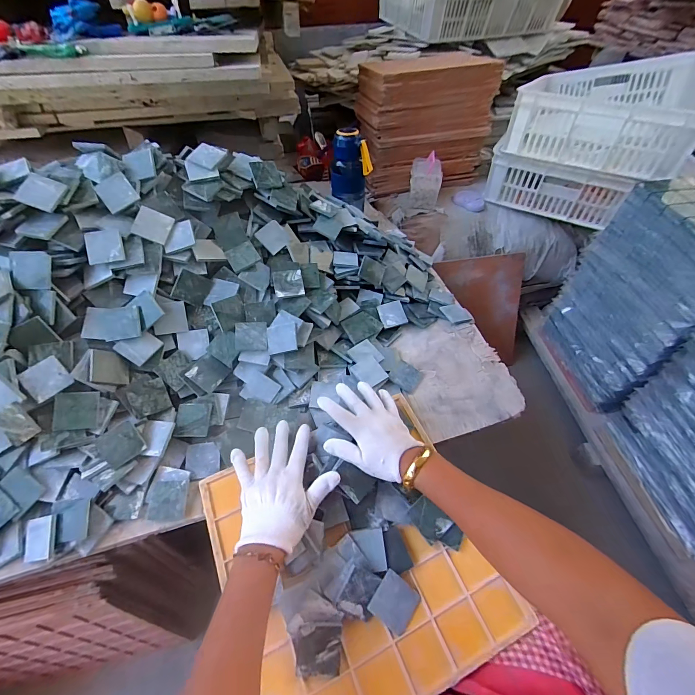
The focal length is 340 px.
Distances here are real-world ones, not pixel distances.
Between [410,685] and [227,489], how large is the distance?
1.035 ft

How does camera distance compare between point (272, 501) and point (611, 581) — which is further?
point (272, 501)

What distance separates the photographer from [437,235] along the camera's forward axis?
1019 millimetres

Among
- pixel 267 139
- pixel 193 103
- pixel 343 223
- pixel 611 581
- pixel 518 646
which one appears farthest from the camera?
pixel 267 139

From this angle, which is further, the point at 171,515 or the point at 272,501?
the point at 171,515

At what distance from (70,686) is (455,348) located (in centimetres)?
108.7

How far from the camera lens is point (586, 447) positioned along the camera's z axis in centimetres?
102.4

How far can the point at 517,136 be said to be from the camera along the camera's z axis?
35.38 inches

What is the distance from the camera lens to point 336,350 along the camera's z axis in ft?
1.978

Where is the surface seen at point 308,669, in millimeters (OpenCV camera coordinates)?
(-42, 353, 369)

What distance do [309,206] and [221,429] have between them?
0.445 metres

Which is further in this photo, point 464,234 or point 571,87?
point 571,87

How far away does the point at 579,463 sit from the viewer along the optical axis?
101.5 centimetres

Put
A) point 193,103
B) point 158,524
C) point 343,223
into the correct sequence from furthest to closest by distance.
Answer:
1. point 193,103
2. point 343,223
3. point 158,524

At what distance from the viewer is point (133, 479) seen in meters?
0.487

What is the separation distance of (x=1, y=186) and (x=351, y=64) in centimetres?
120.0

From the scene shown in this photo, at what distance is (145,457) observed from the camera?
49.3 cm

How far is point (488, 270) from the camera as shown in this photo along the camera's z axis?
1.068 meters

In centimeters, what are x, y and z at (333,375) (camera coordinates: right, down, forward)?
(-2.5, 4.9, 59.0)

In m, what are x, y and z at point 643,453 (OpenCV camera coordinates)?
(0.794, 0.283, 0.900)

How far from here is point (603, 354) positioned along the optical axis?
3.339 feet

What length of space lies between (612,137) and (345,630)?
1.127m

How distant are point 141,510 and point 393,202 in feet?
3.334
